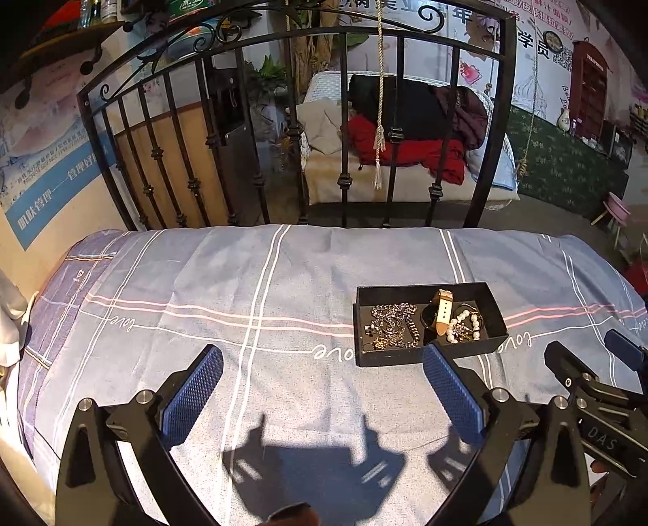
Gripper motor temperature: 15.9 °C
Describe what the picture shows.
Black grippers with blue pads reach over a bed with a grey-blue striped cover, where an open black box of jewelry and a watch sits in front of a black metal bed frame, with a seat piled with clothes behind it.
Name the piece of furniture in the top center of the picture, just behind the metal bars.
It is a light-colored seat, like a sofa, with dark and red clothes piled on it.
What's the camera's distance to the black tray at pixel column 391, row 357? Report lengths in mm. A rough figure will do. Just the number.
264
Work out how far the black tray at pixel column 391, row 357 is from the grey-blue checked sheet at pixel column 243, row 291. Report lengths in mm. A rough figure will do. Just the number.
228
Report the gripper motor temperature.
15.9 °C
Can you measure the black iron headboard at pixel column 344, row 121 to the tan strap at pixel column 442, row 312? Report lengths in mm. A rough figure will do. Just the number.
428
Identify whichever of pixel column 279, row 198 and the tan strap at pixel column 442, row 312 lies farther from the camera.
pixel column 279, row 198
